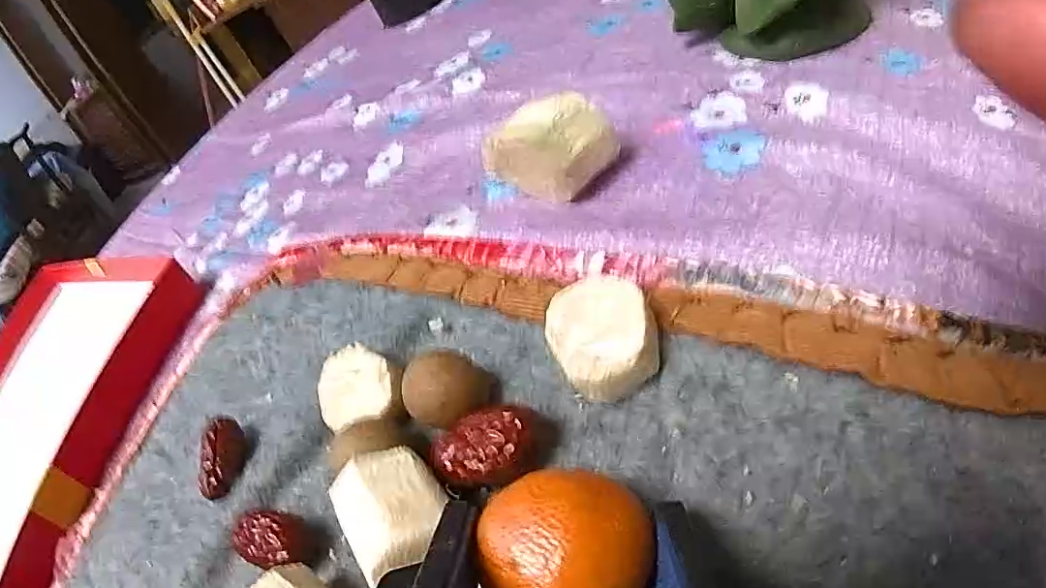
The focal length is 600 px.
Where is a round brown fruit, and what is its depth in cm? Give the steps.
Location: (446, 386)
Edge pixels: (404, 408), (478, 364)
Size in the image = √((478 − 404)² + (408 − 364)²) = 86 px
Real size ≈ 2.2 cm
Depth = focal length × real size ÷ size in the image = 600 × 2.2 ÷ 86 = 15.3 cm
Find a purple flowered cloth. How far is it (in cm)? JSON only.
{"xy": [835, 184], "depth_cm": 16.7}
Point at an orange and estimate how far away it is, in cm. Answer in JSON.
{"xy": [565, 554], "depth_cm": 10.3}
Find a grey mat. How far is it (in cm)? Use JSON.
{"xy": [932, 525], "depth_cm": 10.3}
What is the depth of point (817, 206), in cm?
16.3
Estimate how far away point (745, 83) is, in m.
0.213
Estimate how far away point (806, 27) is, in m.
0.214
